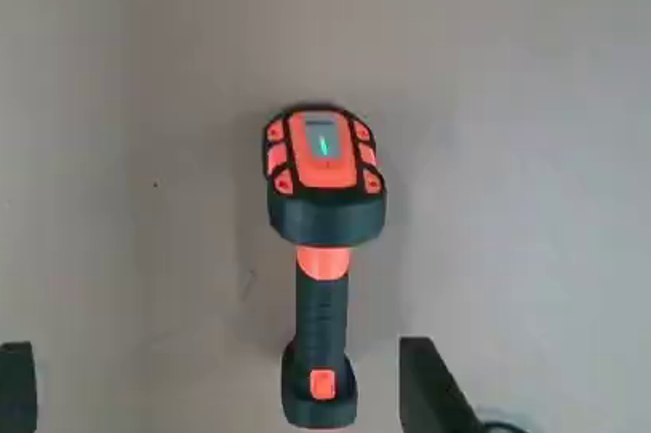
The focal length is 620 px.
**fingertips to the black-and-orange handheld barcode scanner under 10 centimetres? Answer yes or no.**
No.

